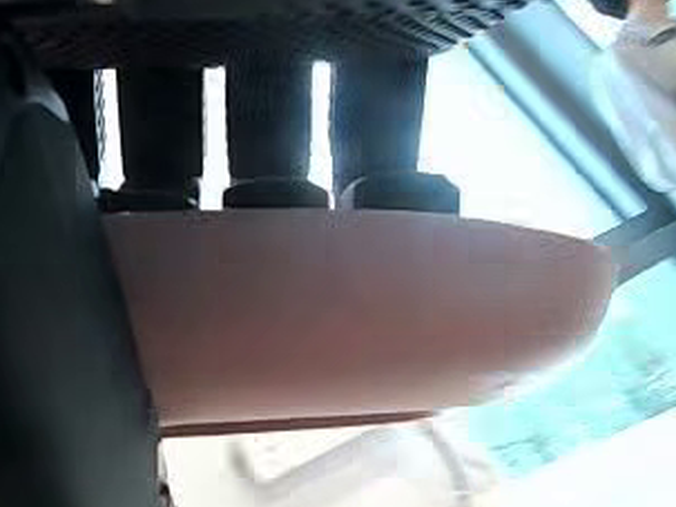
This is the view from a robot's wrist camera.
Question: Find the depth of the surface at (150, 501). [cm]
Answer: 7.1 centimetres

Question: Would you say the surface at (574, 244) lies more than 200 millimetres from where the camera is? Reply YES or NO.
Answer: NO

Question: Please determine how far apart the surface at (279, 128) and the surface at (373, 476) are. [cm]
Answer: 75.0 centimetres

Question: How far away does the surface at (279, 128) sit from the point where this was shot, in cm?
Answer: 12.7 centimetres

